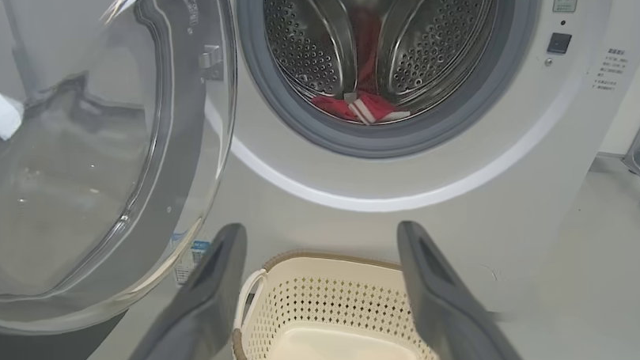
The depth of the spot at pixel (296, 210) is fifty-eight centimetres.
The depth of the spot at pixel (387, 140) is fifty-three centimetres.
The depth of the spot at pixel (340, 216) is fifty-nine centimetres.
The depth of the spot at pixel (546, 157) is fifty centimetres.
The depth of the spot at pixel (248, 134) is fifty-two centimetres.
